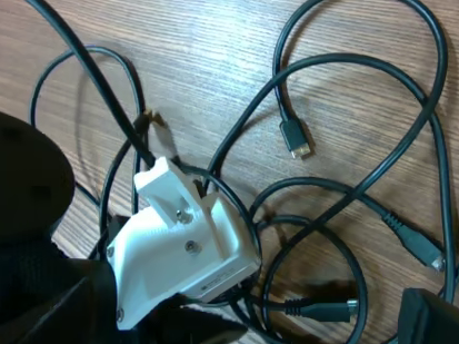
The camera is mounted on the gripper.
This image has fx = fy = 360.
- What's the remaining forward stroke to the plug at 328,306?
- Estimated 107 mm.
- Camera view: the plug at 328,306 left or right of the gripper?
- It's right for the plug at 328,306.
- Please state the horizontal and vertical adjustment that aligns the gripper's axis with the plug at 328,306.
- Shift 49 mm right and 107 mm down.
